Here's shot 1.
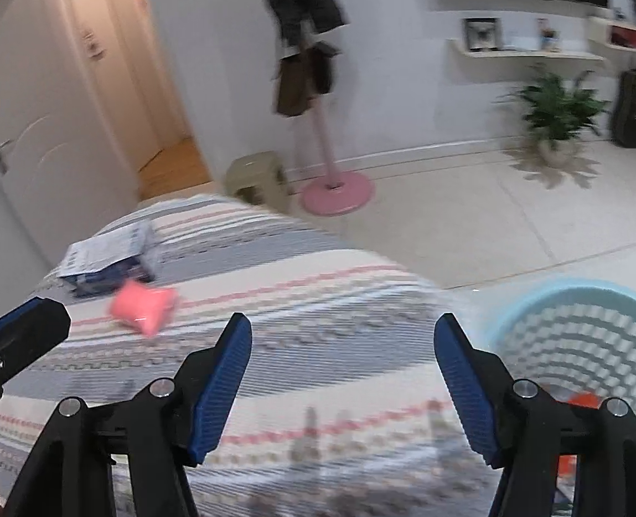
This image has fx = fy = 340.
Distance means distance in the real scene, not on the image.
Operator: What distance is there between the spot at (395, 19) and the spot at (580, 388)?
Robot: 155.3 cm.
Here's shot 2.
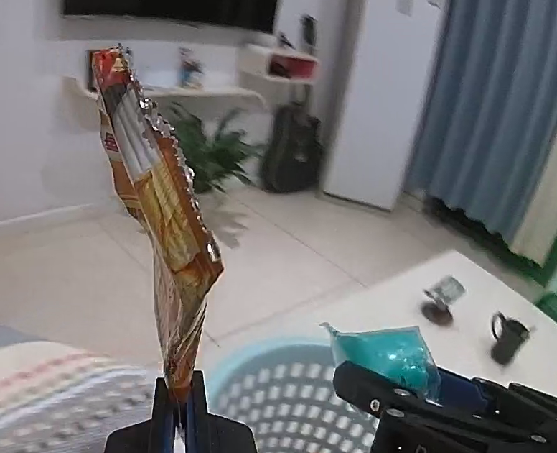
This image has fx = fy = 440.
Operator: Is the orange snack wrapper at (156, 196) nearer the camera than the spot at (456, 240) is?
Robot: Yes.
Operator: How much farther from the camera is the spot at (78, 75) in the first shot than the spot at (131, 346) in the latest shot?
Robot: 32.0 cm.
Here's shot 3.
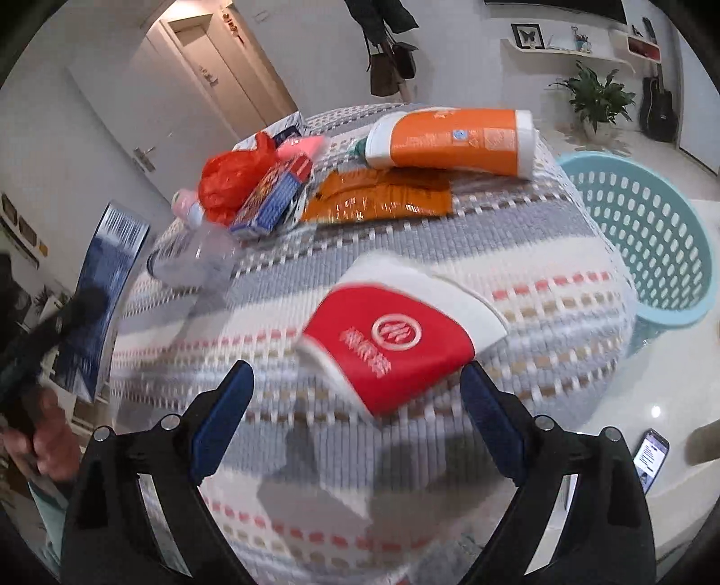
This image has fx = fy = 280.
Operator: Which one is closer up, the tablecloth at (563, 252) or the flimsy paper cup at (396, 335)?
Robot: The flimsy paper cup.
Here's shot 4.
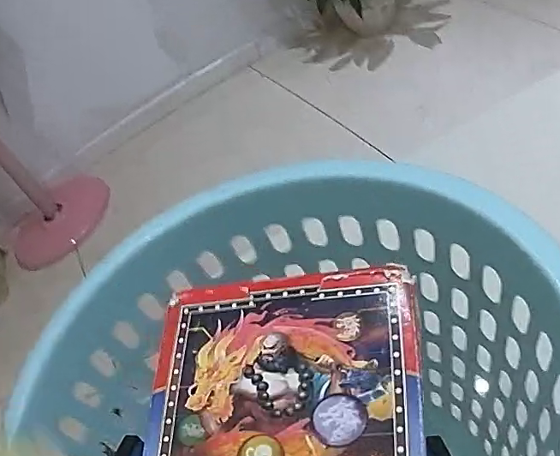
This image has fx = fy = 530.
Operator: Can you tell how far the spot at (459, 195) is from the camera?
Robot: 21.6 cm.
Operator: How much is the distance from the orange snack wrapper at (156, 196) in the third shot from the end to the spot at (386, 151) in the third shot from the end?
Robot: 248.5 cm.
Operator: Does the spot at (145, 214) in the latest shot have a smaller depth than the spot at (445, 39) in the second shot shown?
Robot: Yes.
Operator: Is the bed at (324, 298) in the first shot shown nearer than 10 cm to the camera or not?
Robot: No.
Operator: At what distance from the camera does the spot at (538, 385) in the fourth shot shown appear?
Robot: 20.0 cm.
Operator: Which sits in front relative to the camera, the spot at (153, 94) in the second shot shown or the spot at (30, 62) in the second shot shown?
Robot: The spot at (30, 62) in the second shot shown.
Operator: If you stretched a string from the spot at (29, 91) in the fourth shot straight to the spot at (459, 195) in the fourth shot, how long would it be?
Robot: 160.5 cm.
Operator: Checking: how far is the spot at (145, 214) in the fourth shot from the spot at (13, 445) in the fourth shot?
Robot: 123.7 cm.
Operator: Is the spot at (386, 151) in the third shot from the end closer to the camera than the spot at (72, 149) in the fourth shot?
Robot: No.
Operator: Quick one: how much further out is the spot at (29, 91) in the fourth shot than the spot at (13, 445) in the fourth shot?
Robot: 129.2 cm.
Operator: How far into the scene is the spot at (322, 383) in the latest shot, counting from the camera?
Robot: 10.0 cm.
